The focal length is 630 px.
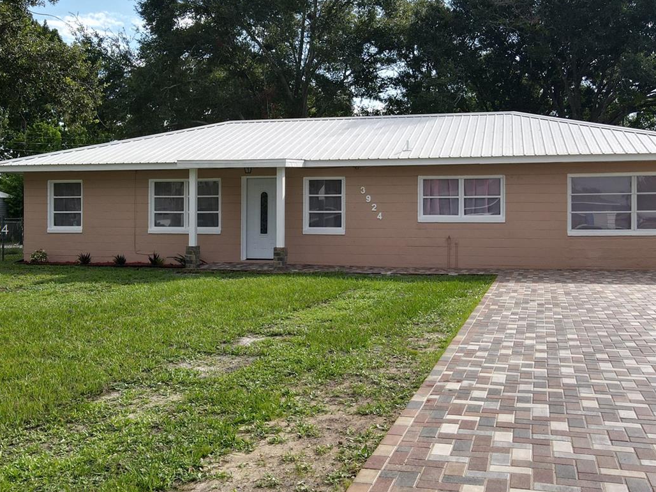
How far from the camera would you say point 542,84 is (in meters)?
29.6

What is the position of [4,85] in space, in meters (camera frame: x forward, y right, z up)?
(14.60, -7.63, 3.79)

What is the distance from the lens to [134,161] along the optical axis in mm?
14795

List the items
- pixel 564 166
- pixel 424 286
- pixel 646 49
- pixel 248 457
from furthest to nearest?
pixel 646 49 > pixel 564 166 > pixel 424 286 > pixel 248 457

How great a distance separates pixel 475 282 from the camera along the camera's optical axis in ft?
36.4

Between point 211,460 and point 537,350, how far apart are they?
12.0ft

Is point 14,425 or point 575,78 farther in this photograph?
point 575,78

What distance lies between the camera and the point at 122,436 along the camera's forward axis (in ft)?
12.5

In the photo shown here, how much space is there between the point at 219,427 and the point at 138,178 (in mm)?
12519

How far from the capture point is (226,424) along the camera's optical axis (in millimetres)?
3984

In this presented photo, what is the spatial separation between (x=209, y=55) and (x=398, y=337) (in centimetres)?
2660

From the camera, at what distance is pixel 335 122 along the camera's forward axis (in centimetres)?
1847

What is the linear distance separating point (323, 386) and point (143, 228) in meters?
11.6

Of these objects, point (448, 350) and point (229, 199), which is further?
point (229, 199)

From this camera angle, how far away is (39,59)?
14.5m

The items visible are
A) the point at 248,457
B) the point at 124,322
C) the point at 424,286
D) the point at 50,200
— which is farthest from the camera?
the point at 50,200

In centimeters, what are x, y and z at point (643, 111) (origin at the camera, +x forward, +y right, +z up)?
(3058, 1522, 648)

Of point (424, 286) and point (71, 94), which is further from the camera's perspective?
point (71, 94)

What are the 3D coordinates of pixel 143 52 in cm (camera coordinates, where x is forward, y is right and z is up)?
(2999, -888, 933)

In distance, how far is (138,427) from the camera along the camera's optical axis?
3.94m

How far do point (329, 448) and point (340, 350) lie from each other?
7.67ft

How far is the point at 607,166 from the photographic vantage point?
13346 millimetres

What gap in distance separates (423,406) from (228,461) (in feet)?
4.85
